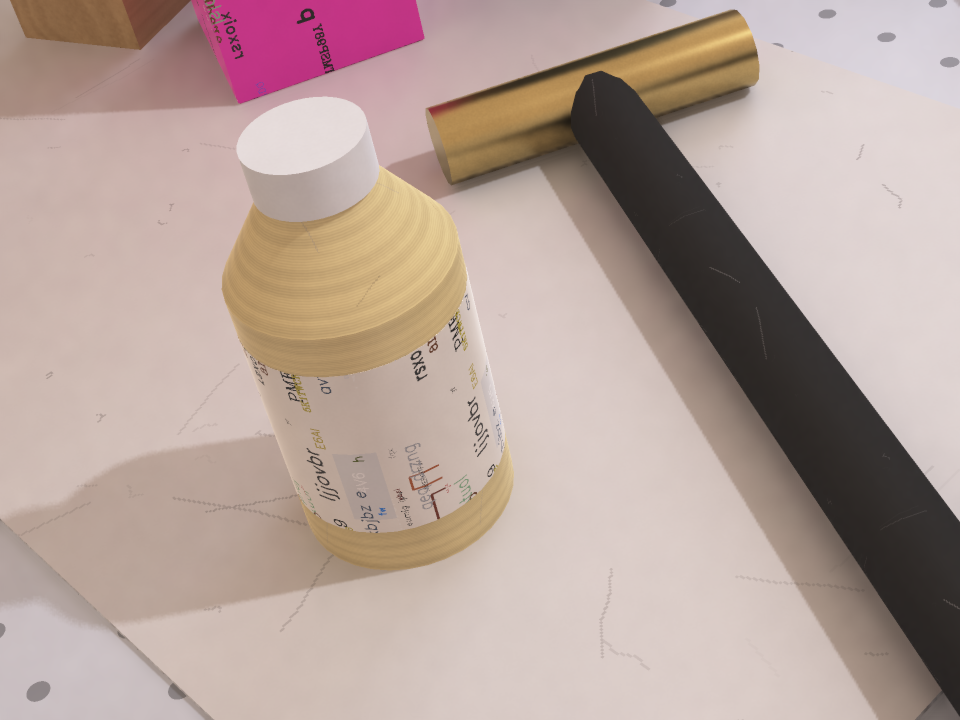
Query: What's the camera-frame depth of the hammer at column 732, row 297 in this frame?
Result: 16.9 inches
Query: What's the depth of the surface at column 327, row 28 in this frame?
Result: 23.2 inches
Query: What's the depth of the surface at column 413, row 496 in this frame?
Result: 15.5 inches
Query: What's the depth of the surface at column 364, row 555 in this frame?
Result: 16.1 inches
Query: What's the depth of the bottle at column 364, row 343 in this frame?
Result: 14.1 inches
